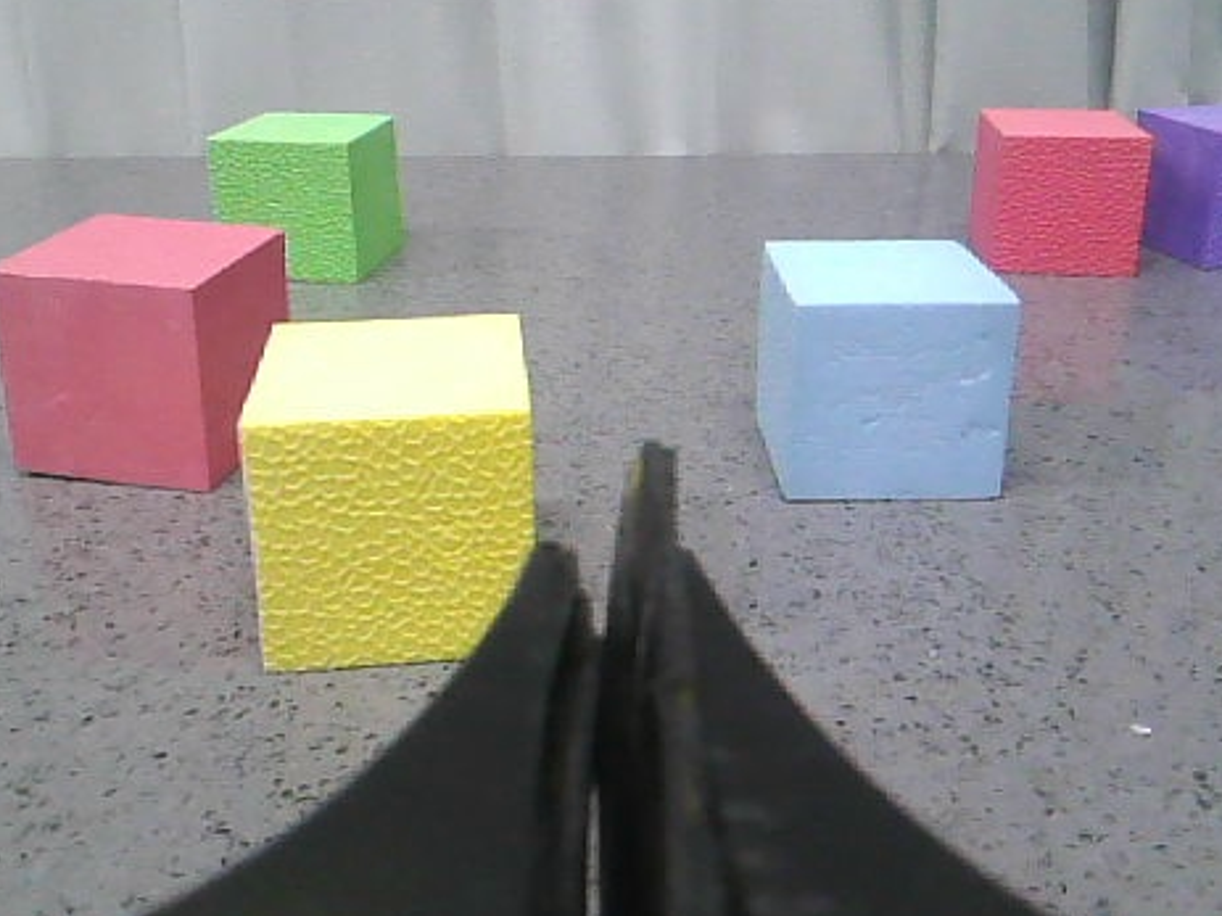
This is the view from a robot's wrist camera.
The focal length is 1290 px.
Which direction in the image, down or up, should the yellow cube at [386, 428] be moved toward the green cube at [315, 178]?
up
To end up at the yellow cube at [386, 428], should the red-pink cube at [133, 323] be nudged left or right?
right
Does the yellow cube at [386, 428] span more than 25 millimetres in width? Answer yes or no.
yes
